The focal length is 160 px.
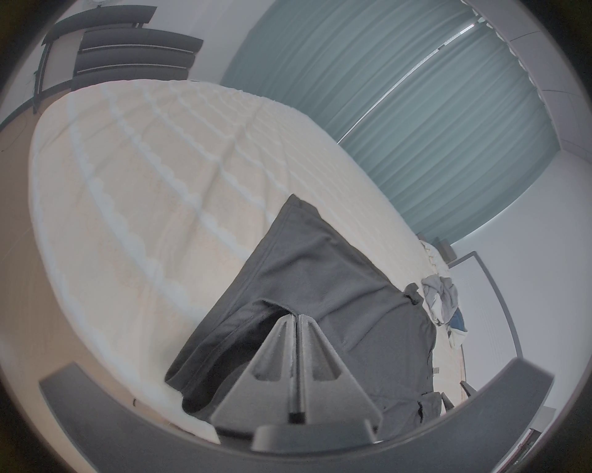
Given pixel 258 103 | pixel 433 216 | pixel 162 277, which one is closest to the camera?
pixel 162 277

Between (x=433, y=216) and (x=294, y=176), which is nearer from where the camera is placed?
(x=294, y=176)

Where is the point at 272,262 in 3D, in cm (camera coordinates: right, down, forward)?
(-2.4, 2.7, 16.9)

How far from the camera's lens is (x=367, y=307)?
22.9 cm

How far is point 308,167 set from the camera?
1.340 ft

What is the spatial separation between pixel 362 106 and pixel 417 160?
0.713m

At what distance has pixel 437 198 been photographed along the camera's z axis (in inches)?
50.60

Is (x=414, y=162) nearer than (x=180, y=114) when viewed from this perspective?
No

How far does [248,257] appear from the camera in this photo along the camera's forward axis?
0.550 feet

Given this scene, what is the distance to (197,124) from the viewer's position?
22.8 centimetres

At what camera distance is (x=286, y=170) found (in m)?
0.322

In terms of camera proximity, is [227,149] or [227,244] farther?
[227,149]

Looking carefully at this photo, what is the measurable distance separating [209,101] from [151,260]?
1.380ft

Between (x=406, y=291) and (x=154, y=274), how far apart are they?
1.751ft

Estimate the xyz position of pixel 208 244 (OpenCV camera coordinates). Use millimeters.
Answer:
(-86, 8, 146)

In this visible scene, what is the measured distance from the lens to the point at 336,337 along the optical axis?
0.164 meters

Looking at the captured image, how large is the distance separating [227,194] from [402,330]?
408 millimetres

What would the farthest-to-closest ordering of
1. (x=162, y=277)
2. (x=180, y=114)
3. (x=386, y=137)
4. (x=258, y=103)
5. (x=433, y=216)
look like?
(x=433, y=216) → (x=386, y=137) → (x=258, y=103) → (x=180, y=114) → (x=162, y=277)

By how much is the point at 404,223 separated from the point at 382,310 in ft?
3.651

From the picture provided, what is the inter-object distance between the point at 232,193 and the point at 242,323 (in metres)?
0.157

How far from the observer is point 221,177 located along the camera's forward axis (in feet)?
0.656

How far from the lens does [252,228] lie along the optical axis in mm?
191

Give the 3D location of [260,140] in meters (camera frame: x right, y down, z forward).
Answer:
(-0.081, -0.224, 0.332)
